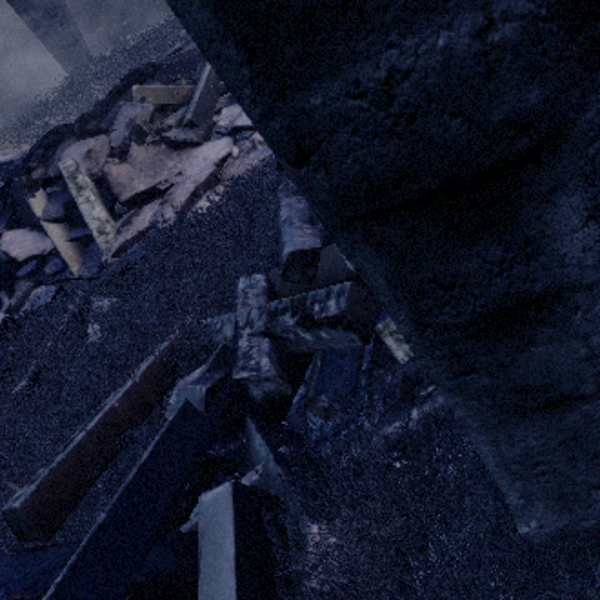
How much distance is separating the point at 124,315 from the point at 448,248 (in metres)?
3.10

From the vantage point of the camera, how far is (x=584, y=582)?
1.63m

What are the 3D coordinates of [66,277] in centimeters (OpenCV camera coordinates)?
(-205, -23, 514)

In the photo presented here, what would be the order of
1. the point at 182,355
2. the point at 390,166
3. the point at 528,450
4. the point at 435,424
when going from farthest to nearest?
1. the point at 182,355
2. the point at 435,424
3. the point at 528,450
4. the point at 390,166

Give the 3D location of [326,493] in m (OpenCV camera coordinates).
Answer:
(0.10, 0.67, 2.15)

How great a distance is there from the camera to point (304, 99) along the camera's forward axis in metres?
0.78

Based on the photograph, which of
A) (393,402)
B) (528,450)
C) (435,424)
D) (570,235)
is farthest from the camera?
(393,402)

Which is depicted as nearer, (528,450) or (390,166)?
(390,166)

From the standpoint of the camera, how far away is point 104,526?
7.52ft

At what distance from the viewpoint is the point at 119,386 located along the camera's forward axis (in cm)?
316

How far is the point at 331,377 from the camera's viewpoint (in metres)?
2.69

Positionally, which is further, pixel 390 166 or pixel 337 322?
pixel 337 322

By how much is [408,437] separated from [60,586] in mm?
1305

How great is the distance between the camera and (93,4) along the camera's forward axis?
38.6ft

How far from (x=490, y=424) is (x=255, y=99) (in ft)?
3.08

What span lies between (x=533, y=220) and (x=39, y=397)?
347 centimetres

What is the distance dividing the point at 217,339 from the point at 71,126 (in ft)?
15.5

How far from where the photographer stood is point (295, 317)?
2662mm

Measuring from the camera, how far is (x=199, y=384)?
284cm

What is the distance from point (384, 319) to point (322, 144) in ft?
5.11

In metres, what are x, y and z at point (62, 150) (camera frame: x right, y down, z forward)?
(-2.58, -1.66, 6.19)

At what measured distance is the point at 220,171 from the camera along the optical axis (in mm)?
5422

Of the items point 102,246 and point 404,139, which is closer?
point 404,139
